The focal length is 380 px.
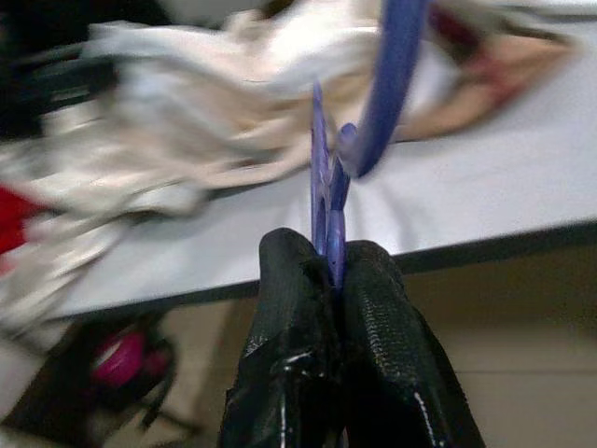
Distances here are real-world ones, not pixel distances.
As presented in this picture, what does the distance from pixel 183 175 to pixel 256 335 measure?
295 mm

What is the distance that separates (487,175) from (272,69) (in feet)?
0.529

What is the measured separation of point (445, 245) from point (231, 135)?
18.2 centimetres

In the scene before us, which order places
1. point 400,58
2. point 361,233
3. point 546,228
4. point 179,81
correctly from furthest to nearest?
point 179,81 → point 361,233 → point 546,228 → point 400,58

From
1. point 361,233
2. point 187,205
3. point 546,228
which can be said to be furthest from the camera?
point 187,205

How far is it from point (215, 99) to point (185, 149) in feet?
0.189

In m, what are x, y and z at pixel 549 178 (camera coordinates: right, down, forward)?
(0.117, -0.021, 0.172)

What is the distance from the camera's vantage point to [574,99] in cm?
19.2

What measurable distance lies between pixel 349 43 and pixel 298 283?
220mm

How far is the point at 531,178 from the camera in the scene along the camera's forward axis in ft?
0.582

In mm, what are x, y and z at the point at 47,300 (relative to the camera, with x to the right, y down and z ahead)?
(-255, 78, 379)

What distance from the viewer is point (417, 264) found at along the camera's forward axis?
194 millimetres

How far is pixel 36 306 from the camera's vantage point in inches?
14.76

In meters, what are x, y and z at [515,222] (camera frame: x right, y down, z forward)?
(0.098, 0.000, 0.167)

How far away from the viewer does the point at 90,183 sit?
0.454 metres

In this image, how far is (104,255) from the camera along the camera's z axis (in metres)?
0.397

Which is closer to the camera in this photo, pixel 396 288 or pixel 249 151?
pixel 396 288

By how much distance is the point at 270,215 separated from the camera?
0.275 meters

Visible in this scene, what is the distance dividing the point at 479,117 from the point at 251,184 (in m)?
0.180

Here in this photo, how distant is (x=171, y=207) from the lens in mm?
335

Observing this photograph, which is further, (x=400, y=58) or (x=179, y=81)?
(x=179, y=81)

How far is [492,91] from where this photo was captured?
7.83 inches

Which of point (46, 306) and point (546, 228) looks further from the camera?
point (46, 306)
